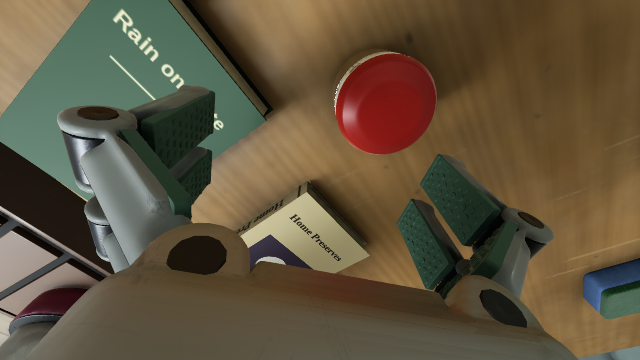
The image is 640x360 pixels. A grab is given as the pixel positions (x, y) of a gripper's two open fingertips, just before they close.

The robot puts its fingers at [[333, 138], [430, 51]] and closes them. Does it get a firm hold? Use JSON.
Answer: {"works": true}

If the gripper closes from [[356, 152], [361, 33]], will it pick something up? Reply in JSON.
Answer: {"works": true}

